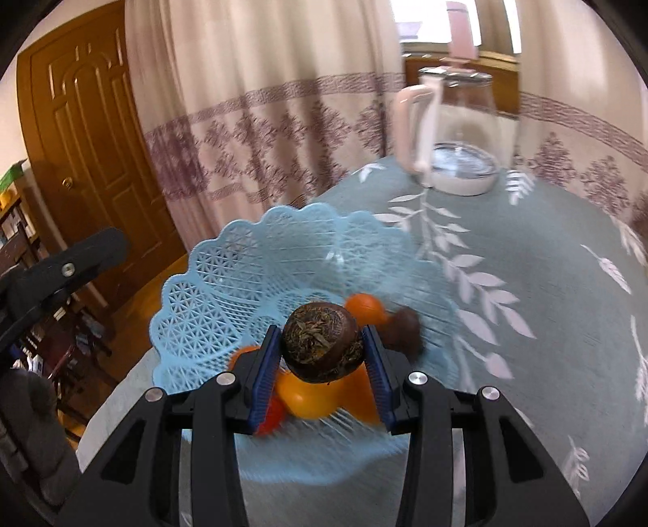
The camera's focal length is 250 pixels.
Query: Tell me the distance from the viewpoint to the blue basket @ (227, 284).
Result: 8.6 inches
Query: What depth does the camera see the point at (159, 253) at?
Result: 60.1 inches
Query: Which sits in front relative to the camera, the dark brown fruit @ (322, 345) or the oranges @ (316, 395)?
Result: the dark brown fruit
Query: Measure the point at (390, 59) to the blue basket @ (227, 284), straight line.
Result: 22.9 inches
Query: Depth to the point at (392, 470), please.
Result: 4.6 inches
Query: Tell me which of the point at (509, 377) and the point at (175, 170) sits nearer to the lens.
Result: the point at (509, 377)
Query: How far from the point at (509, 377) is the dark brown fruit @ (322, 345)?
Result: 6.4 inches
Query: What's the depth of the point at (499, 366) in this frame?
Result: 6.0 inches
